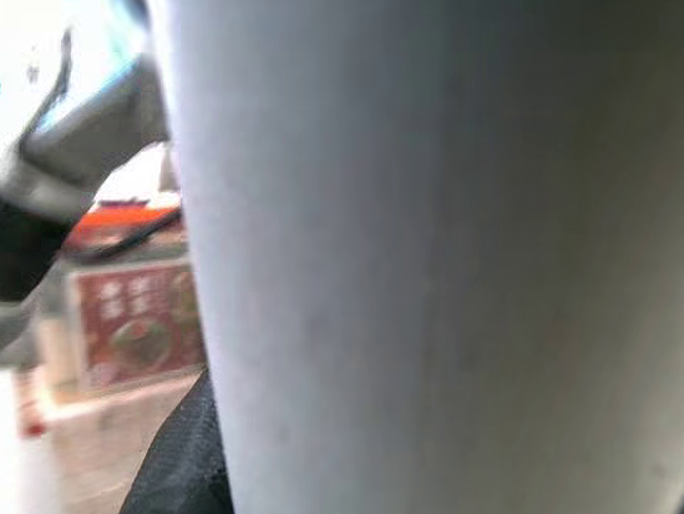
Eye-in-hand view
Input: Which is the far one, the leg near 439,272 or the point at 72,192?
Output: The point at 72,192.
